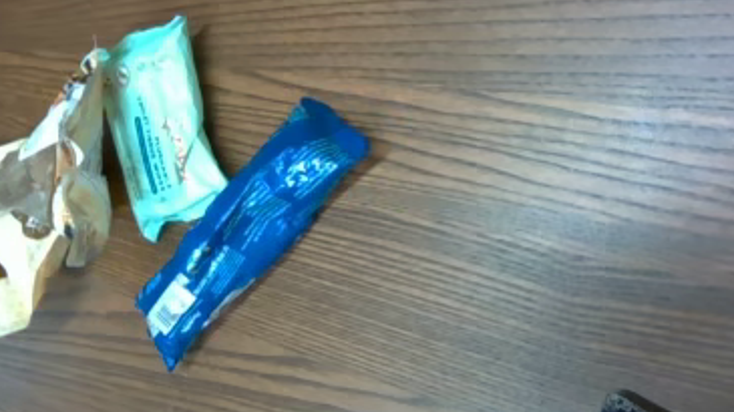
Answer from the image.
3 centimeters wide hole, the blue packet located at (264, 210) pass or not
Answer:
no
If you measured from the camera, would the blue packet located at (264, 210) or the brown packet located at (27, 187) be closer? Use a full sentence.
Answer:
Of the blue packet located at (264, 210) and the brown packet located at (27, 187), the camera is closer to the blue packet.
Okay, and how long is the blue packet located at (264, 210)? (in cm) Use a full sentence.
Answer:
The longest side of the blue packet located at (264, 210) is approximately 17.3 centimeters.
